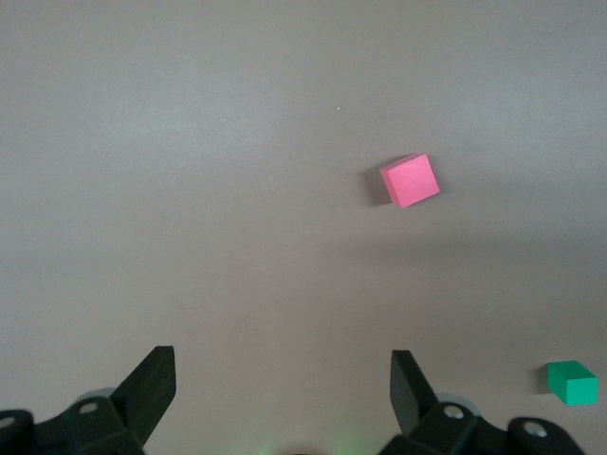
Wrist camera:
camera depth of the point at x=144, y=121 - 56.9 centimetres.
the point at x=47, y=73 z distance from camera - 55.5 centimetres.
the point at x=214, y=102 depth from viewpoint - 56.2 centimetres.
